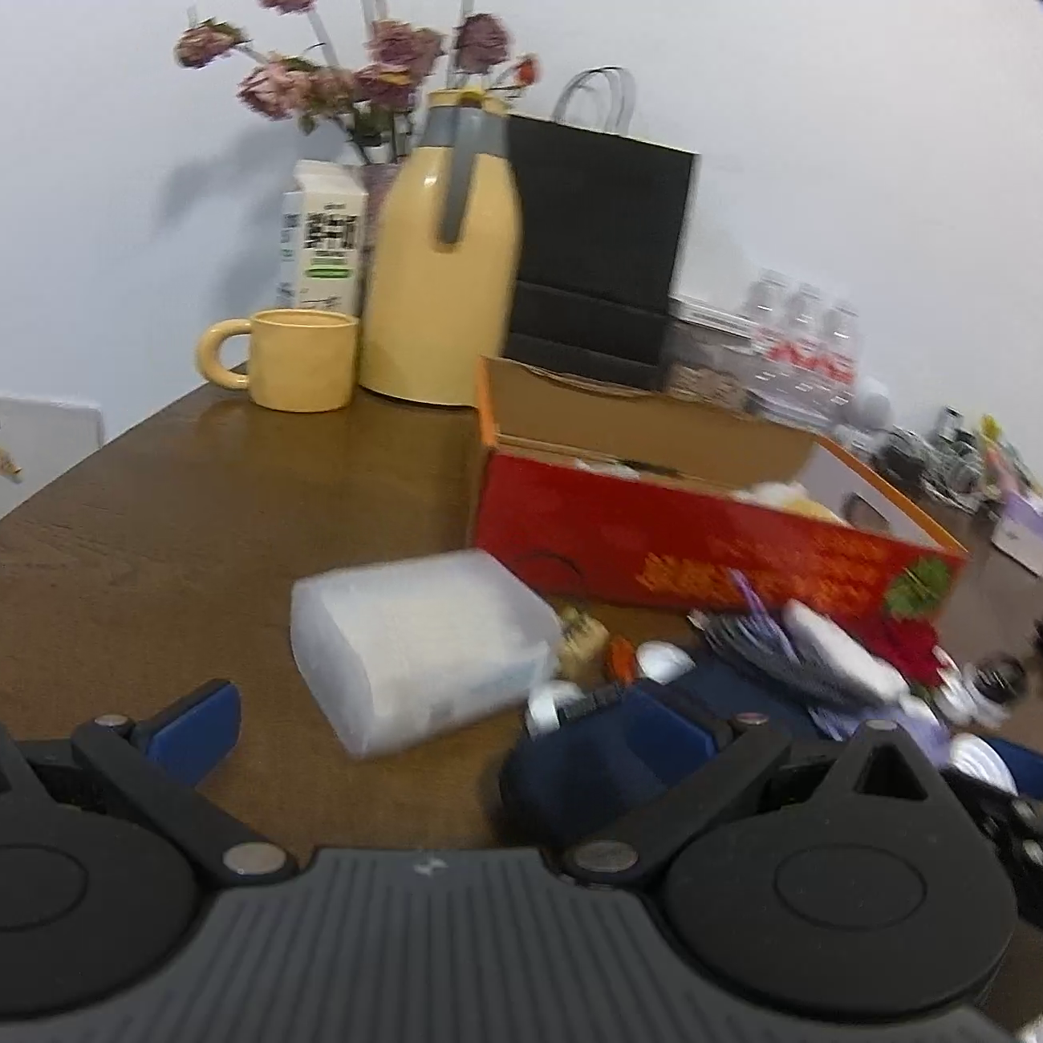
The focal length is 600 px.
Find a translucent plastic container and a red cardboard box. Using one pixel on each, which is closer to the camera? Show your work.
Translucent plastic container: at (415, 650), depth ≈ 19.3 cm
Red cardboard box: at (660, 530), depth ≈ 27.4 cm
Depths: 19.3 < 27.4
Answer: translucent plastic container
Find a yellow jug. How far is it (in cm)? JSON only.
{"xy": [446, 251], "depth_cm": 48.9}
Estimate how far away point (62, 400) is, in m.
0.88
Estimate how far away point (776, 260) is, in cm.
66.1
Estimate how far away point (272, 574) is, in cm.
28.5
